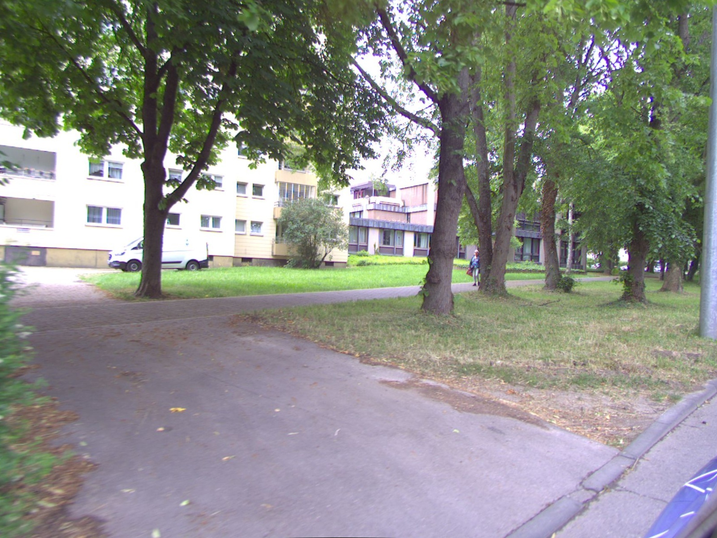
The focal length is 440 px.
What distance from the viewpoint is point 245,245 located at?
3123cm

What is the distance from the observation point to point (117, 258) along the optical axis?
70.2ft

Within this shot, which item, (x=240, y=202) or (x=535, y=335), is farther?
(x=240, y=202)

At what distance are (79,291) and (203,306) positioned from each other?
4.98 meters

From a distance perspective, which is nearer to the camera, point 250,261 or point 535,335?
point 535,335

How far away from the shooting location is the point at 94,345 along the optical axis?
6.06 metres

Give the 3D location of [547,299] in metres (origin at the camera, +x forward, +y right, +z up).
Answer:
(16.11, 6.71, -1.05)

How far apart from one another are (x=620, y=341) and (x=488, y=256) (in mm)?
8420

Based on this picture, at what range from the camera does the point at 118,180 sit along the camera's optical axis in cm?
2574

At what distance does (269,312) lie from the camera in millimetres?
9557

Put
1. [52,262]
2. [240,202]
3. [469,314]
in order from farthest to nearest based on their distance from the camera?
[240,202] → [52,262] → [469,314]

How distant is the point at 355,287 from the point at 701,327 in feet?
36.6

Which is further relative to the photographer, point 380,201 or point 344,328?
point 380,201

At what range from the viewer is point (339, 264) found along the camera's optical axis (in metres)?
35.3

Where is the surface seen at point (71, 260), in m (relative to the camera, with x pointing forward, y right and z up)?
(24.55, -16.26, 0.47)

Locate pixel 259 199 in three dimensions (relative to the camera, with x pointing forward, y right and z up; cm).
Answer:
(3169, -714, 484)

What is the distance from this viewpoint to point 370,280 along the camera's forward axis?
21.8 meters

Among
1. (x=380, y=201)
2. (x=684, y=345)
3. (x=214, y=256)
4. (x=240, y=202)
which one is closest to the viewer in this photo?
(x=684, y=345)

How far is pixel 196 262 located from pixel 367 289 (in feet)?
37.5

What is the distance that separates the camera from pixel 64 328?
711cm

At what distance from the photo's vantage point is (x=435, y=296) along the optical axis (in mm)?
9629

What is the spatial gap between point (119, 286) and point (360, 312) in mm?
8362

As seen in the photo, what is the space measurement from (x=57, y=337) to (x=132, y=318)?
201cm
